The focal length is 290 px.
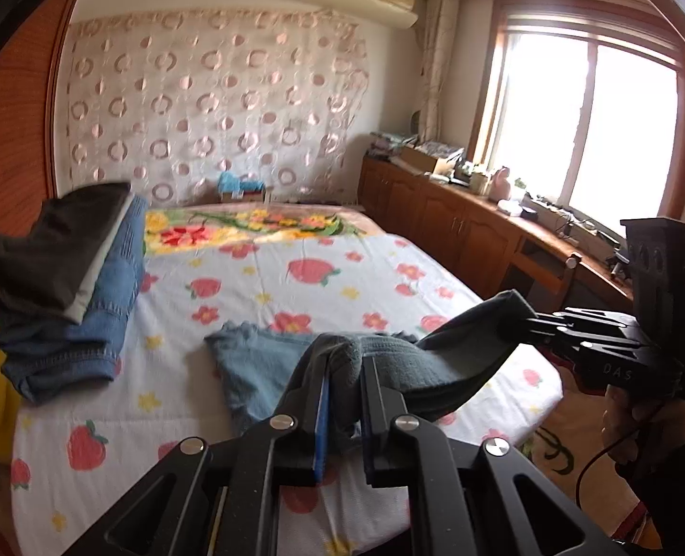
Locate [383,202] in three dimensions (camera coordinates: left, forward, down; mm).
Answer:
(-314, 2201, -578)

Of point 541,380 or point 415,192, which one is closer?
point 541,380

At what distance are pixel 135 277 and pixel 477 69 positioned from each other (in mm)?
2368

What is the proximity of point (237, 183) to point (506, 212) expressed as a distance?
5.557 ft

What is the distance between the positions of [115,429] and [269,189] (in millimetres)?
2131

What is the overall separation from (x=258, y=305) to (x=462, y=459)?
33.6 centimetres

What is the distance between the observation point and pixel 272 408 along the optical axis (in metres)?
0.24

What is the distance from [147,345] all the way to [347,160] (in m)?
2.25

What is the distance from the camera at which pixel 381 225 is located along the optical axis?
7.417ft

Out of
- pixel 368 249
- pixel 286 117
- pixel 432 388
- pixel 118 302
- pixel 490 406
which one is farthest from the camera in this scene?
pixel 286 117

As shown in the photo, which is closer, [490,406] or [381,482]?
[381,482]

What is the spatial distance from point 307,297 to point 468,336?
25.2cm

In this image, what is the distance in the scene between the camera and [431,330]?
0.39 m

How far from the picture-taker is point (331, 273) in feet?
1.53

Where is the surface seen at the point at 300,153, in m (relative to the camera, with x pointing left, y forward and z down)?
(0.315, 2.076, -0.942)

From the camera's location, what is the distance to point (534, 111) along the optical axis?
142.5 cm

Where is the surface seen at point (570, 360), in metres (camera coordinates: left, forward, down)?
(-0.156, 0.152, 0.054)

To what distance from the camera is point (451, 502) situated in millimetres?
46

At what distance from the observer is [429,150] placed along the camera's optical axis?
6.415 feet

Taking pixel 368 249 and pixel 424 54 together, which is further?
pixel 424 54

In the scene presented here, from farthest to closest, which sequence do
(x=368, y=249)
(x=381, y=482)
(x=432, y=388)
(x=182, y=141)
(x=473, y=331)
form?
(x=182, y=141)
(x=368, y=249)
(x=473, y=331)
(x=432, y=388)
(x=381, y=482)

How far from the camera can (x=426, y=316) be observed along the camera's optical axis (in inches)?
16.34

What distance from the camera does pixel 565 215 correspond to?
4.272ft
